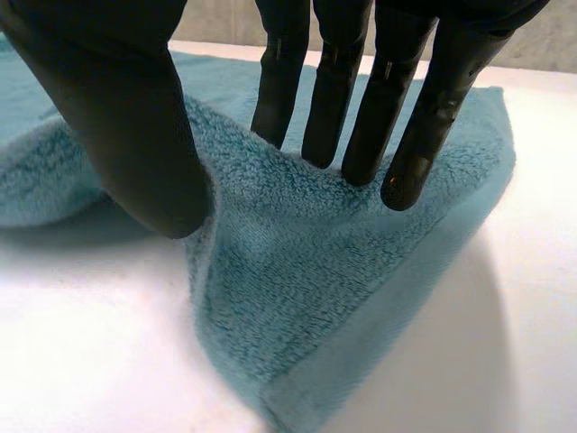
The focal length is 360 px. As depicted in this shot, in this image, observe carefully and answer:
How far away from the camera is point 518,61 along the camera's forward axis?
549 mm

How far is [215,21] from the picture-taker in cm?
68.3

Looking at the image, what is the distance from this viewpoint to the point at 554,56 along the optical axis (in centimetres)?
53.1

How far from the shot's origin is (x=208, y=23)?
0.691 meters

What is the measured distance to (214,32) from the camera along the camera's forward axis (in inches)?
27.39

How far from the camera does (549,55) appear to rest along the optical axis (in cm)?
53.3
